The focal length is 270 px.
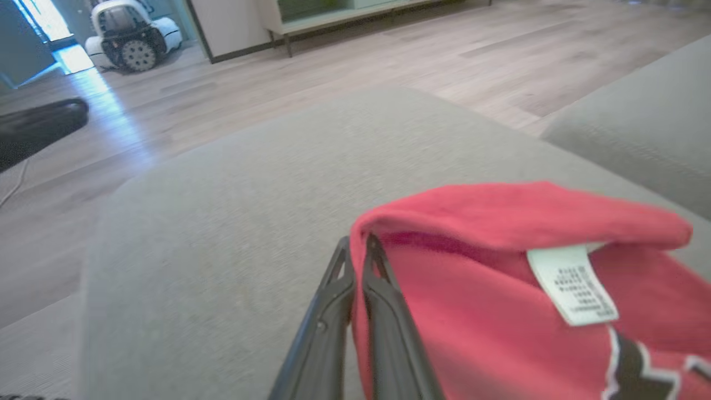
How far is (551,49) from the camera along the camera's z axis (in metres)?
1.506

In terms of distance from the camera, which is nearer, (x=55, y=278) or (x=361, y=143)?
(x=361, y=143)

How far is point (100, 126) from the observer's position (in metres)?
1.388

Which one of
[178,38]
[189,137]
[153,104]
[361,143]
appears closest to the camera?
[361,143]

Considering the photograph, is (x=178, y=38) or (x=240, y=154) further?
(x=178, y=38)

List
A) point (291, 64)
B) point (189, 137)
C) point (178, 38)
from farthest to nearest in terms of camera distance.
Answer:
point (178, 38) → point (291, 64) → point (189, 137)

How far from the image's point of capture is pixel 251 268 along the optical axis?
0.208 metres

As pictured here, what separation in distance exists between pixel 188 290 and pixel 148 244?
86 mm

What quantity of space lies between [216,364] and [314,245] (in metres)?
0.100

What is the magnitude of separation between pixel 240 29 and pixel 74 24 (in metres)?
1.741

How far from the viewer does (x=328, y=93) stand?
134.4cm

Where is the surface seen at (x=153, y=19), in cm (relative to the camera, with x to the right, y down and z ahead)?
(-174.1, -174.5, 224.4)

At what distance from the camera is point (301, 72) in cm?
158.6

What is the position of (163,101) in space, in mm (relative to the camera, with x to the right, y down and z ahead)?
(-1084, -678, 1509)

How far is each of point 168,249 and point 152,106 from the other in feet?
5.584

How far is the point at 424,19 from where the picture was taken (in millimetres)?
2188

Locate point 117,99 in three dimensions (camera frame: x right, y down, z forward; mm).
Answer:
(-1493, -768, 1652)

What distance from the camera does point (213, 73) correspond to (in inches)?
68.89

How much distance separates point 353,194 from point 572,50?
1987 mm

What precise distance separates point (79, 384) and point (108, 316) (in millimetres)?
49

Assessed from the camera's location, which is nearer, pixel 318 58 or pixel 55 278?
pixel 55 278

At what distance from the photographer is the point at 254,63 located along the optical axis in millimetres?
1792

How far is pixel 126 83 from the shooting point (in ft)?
6.108
